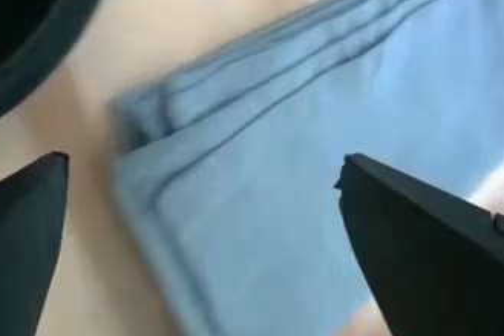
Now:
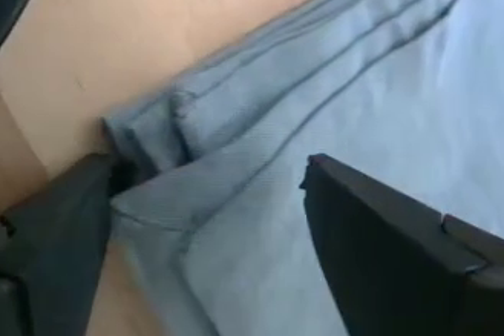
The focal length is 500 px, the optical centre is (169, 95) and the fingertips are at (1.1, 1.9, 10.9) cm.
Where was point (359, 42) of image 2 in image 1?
[311, 57]
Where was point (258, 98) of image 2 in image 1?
[227, 95]
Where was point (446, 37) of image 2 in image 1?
[383, 57]
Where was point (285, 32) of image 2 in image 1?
[255, 46]
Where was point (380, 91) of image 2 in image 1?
[326, 95]
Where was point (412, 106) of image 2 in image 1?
[351, 108]
